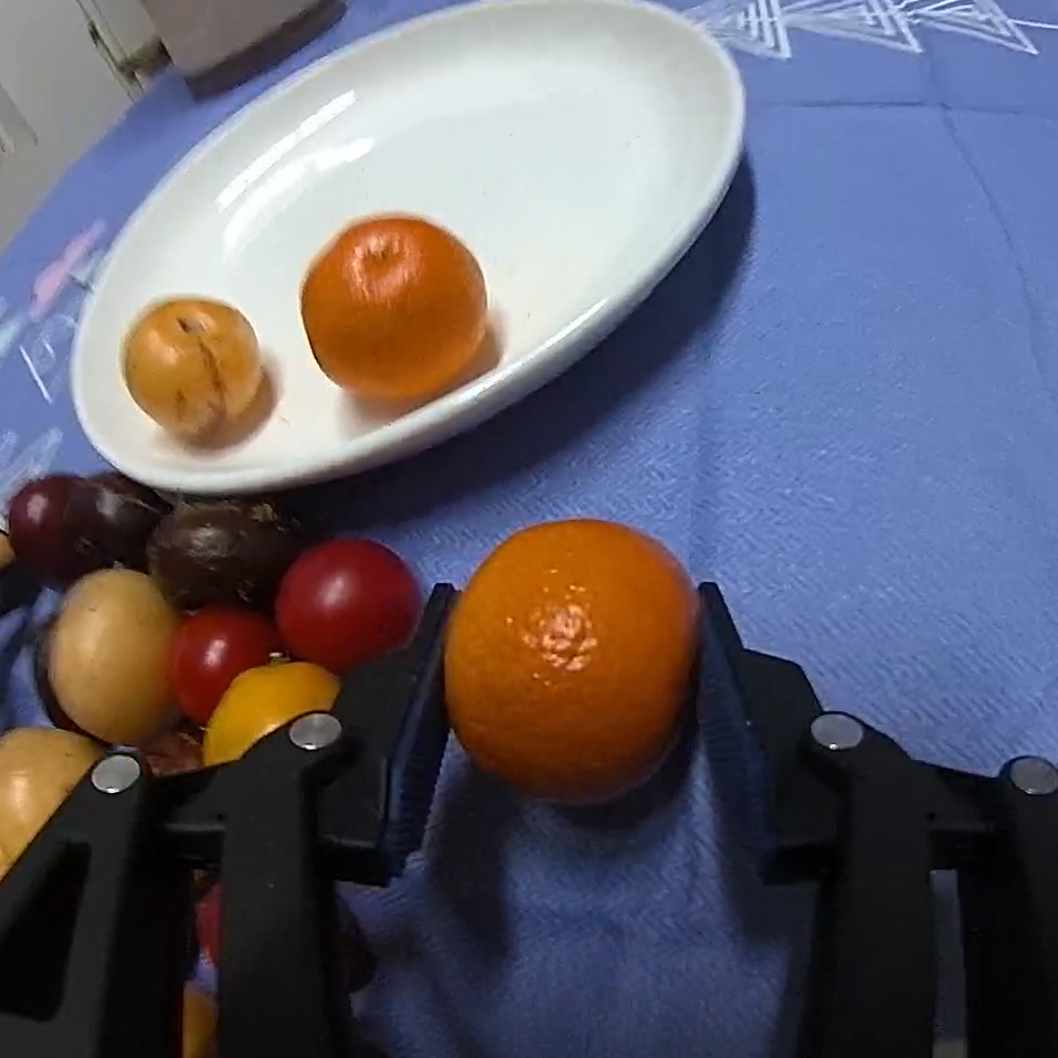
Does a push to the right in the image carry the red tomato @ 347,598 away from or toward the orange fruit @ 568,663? toward
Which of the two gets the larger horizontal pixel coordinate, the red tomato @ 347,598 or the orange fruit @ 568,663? the orange fruit
